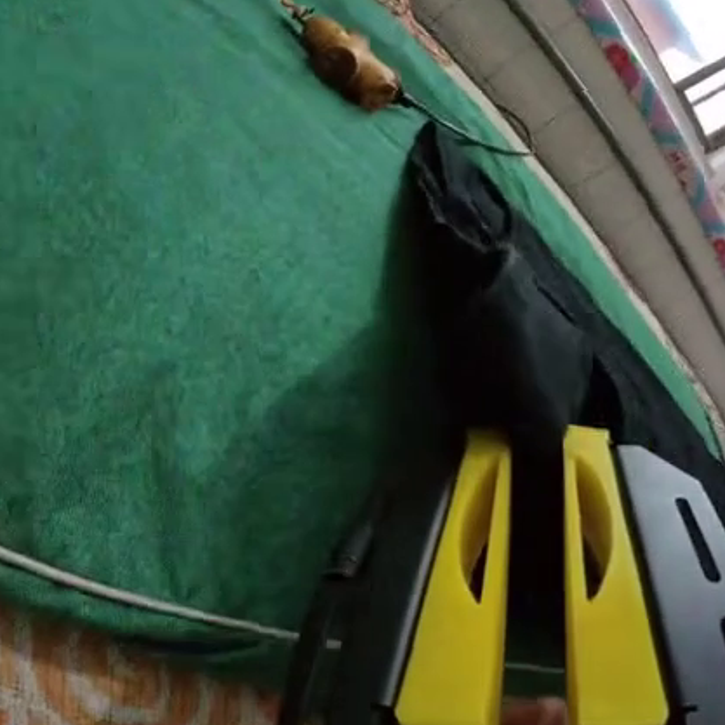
Next: depth of the point at x=682, y=331 minus depth of the point at x=246, y=550.
=> Around 155.1 cm deeper.
What's the z-distance of the point at x=631, y=143 from the camera?
=> About 128.4 cm from the camera.
Guess how far the point at x=548, y=11 is from the lens.
=> It's roughly 109.6 cm from the lens.
Where along the depth axis is the point at x=319, y=357, counting from the camera?
=> Depth: 24.7 cm.
I want to know how far the point at x=644, y=6 is from the camera.
=> It's roughly 253.5 cm from the lens.
